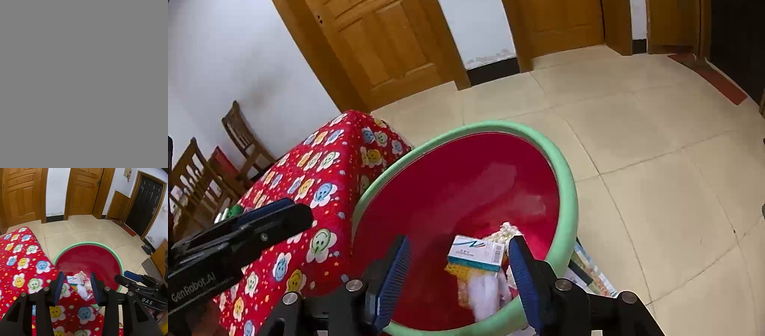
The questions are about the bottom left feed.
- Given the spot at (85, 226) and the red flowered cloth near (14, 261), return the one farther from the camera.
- the spot at (85, 226)
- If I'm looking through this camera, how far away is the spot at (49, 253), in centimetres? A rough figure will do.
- approximately 88 centimetres
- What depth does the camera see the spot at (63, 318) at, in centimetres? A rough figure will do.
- approximately 11 centimetres
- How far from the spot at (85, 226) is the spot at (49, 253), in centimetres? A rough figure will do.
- approximately 91 centimetres
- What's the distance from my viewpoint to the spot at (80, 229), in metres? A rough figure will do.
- approximately 1.38 metres
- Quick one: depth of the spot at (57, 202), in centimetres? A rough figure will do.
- approximately 114 centimetres
